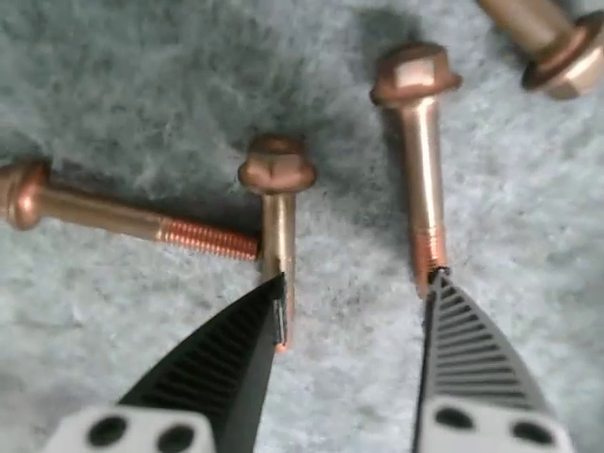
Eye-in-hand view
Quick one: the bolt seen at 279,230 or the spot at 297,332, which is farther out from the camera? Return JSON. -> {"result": "spot at 297,332"}
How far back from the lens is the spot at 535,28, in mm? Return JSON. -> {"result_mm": 90}
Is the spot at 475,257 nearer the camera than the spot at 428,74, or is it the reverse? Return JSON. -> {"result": "spot at 428,74"}
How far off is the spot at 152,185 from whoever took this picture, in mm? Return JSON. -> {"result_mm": 123}
